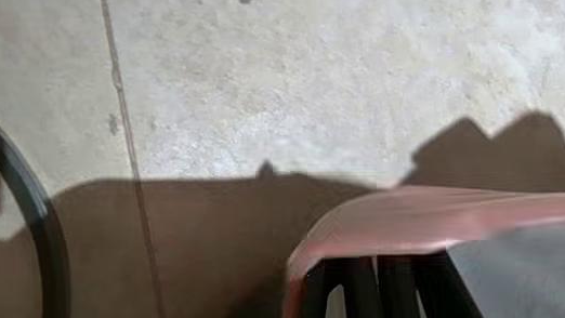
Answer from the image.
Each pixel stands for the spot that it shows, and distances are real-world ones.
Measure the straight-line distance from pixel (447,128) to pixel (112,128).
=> 201 mm
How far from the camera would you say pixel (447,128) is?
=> 443 mm
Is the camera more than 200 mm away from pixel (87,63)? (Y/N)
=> Y
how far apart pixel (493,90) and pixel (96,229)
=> 256 mm
